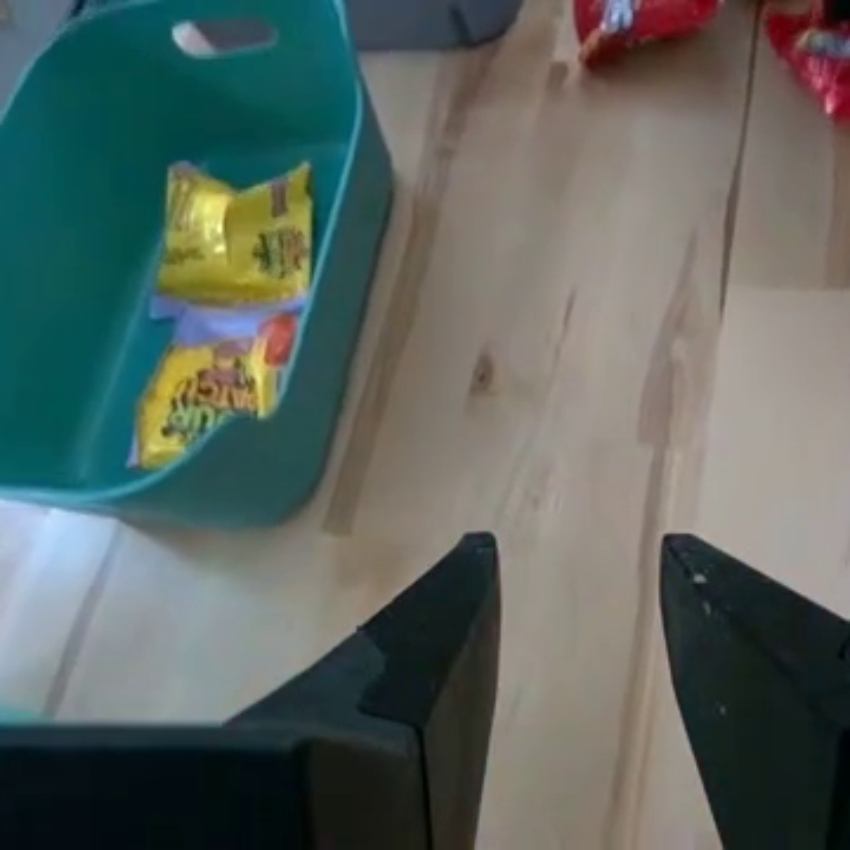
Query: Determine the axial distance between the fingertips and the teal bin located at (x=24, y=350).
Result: 0.198 m
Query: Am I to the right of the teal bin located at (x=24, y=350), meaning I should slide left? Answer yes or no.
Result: yes
